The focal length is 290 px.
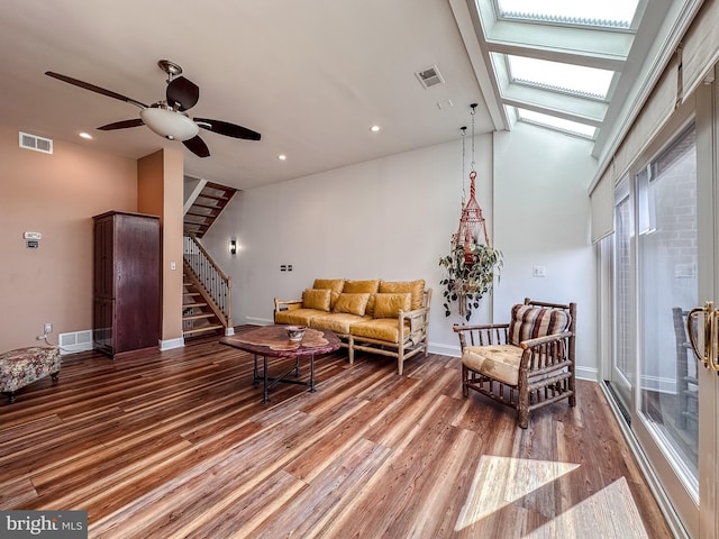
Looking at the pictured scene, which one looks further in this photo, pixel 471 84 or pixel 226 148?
pixel 226 148

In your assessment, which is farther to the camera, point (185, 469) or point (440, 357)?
point (440, 357)

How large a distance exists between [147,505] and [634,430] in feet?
10.1

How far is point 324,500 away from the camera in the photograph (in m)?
1.59

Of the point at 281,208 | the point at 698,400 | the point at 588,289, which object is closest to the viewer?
the point at 698,400

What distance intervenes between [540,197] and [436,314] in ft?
6.61

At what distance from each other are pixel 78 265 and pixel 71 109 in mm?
2294

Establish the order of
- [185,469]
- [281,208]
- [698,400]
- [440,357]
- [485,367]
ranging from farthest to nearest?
[281,208], [440,357], [485,367], [185,469], [698,400]

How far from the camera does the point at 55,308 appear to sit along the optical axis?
13.9ft

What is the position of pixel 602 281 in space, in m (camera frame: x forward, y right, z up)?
(3.17, 2.63, -0.13)

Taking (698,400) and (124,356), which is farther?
(124,356)

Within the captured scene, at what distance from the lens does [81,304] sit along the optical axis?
4480 mm

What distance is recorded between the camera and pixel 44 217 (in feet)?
13.6

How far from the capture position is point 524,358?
230 centimetres

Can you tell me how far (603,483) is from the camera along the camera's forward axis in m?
1.70

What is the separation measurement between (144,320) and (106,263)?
3.22 feet

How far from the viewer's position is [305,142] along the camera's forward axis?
4199 millimetres

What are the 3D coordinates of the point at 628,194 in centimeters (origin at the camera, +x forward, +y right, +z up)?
(236, 216, 60)

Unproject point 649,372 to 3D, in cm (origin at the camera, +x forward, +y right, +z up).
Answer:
(201, 199, -70)

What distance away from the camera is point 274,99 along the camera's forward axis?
316 cm

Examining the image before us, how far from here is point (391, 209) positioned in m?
4.67

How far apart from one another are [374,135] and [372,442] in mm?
3599

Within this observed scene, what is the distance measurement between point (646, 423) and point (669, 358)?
0.44 meters
